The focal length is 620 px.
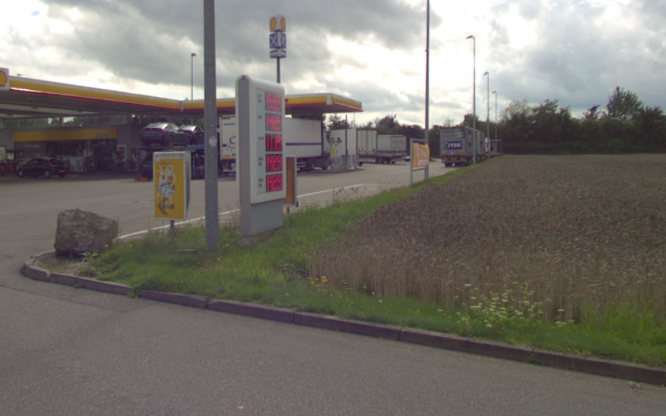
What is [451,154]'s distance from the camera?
64.0m

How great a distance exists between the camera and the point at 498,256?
26.8ft

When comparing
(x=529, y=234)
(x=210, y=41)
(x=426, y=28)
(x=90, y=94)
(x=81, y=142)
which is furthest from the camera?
(x=81, y=142)

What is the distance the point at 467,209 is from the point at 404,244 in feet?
9.76

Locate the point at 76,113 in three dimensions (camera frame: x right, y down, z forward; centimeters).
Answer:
(-2018, -721, 4631)

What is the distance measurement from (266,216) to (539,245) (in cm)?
419

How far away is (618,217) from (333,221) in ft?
14.9

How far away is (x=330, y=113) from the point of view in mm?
55265

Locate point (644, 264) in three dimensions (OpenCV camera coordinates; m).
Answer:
(3.14, 0.54, 6.88)

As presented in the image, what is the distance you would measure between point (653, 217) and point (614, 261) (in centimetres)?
318

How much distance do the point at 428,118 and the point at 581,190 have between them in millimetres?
15986

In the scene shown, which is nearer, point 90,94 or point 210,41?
point 210,41

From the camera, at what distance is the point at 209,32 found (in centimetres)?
829

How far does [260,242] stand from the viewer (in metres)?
9.61

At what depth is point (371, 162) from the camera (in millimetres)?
69213

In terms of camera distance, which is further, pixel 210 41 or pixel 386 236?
pixel 386 236

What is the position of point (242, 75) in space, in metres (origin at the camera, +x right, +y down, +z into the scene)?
(-1.42, -2.00, 9.45)

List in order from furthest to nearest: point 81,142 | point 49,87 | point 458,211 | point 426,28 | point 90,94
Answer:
point 81,142, point 90,94, point 49,87, point 426,28, point 458,211

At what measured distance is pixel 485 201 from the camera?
40.5 ft

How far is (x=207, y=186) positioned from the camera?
8571 mm

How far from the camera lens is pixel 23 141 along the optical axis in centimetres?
5299

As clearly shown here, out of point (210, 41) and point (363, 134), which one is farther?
point (363, 134)

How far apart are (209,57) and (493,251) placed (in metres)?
4.50
